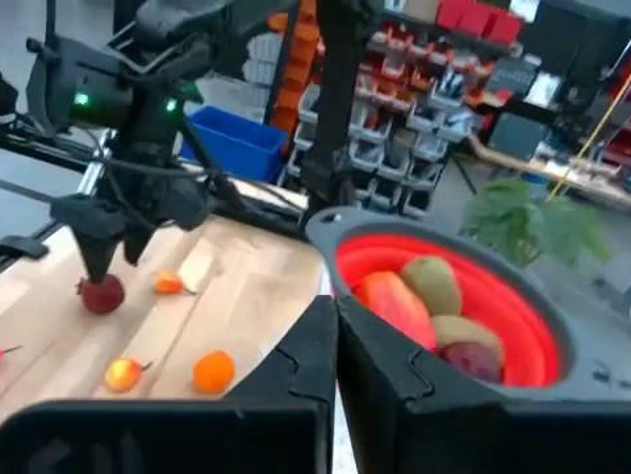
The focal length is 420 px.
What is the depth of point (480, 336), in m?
0.327
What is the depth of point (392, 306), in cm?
32.3
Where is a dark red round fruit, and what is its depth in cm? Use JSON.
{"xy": [101, 296], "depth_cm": 47.8}
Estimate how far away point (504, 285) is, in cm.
37.9
